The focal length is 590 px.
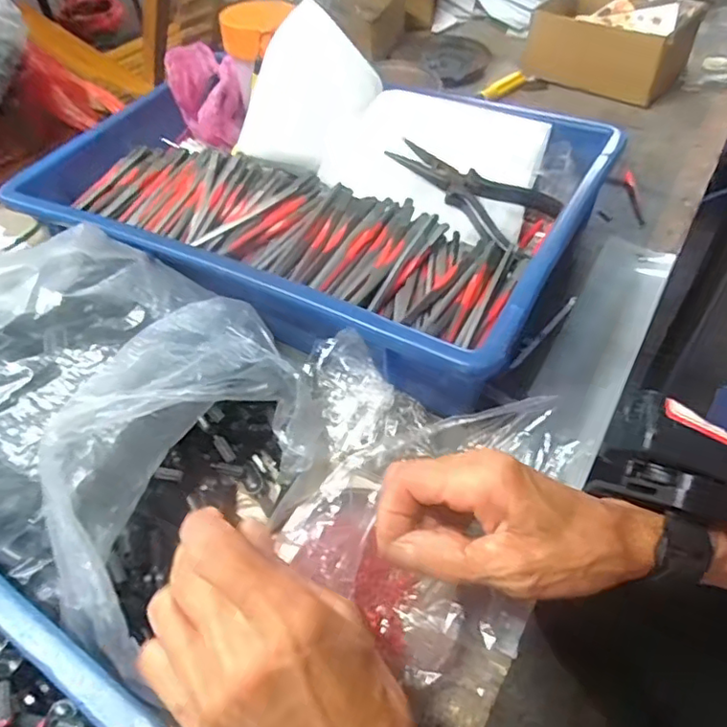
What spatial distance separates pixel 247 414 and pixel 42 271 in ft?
0.457

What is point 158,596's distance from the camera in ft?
0.731

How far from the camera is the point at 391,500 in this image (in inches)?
10.69

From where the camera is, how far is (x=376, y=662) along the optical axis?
214mm

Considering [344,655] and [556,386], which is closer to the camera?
[344,655]

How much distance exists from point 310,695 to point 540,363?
0.900 feet

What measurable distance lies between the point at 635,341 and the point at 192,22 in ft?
2.972

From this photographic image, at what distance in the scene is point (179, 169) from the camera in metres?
0.492

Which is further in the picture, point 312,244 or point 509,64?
point 509,64

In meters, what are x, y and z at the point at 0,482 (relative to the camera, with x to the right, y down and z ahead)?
(-0.182, 0.059, 0.292)

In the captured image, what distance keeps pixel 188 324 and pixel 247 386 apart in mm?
49

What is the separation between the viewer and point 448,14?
2.601ft

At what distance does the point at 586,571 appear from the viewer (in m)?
0.247

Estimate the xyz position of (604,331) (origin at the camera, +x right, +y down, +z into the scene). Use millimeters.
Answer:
(172, -23, 419)

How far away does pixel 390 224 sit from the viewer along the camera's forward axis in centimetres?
41.9

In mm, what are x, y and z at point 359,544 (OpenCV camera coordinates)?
(-2, 96, 312)

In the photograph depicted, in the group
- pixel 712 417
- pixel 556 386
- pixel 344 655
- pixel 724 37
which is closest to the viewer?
pixel 344 655

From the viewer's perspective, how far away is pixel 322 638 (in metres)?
0.200

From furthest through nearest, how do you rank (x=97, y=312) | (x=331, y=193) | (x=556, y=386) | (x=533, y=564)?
(x=331, y=193)
(x=556, y=386)
(x=97, y=312)
(x=533, y=564)

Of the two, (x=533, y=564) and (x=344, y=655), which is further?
(x=533, y=564)

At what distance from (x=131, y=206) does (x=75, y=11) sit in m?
2.184

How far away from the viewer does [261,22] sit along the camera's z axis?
484mm
